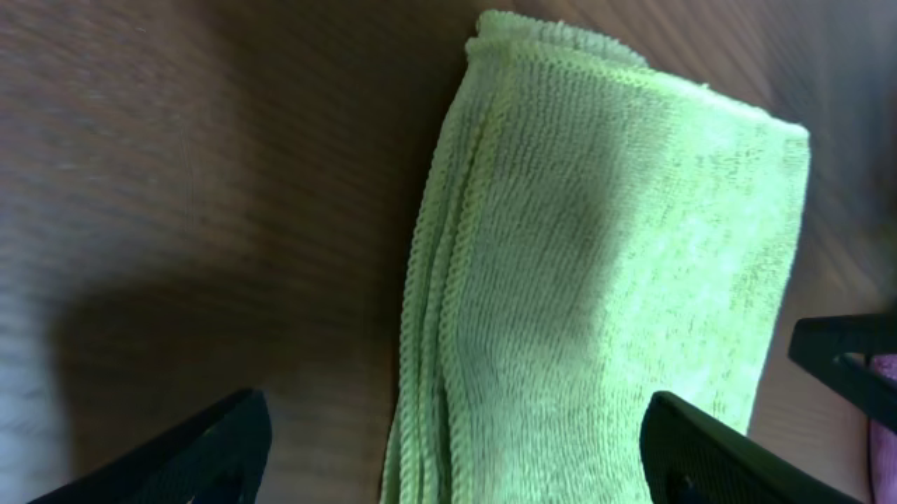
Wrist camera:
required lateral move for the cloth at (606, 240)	Right.
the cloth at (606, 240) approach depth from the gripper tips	6 centimeters.
